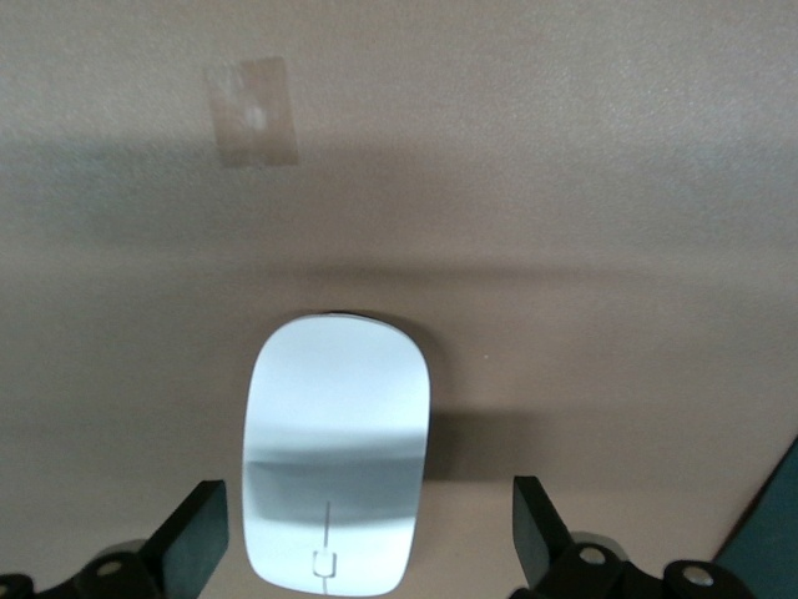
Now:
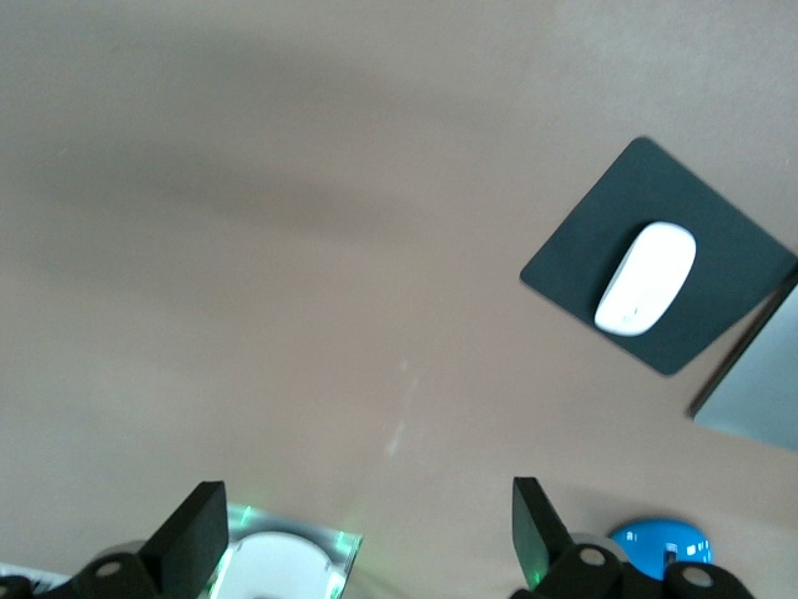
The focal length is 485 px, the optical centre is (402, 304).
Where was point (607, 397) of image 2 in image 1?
out of view
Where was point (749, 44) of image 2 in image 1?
out of view
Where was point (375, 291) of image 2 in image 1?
out of view
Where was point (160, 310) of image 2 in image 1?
out of view
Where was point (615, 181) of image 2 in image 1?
out of view
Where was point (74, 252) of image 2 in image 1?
out of view
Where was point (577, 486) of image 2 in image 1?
out of view
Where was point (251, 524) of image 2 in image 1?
out of view
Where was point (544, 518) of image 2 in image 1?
on the gripper
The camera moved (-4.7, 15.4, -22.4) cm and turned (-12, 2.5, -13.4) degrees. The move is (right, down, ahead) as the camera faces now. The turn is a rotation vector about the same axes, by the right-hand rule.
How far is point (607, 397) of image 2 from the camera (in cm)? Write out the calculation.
Same point in image 1: out of view, so can't triangulate
Depth ≈ 52.6 cm
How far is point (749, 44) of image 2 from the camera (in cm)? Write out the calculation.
Same point in image 1: out of view, so can't triangulate
Depth ≈ 36.0 cm
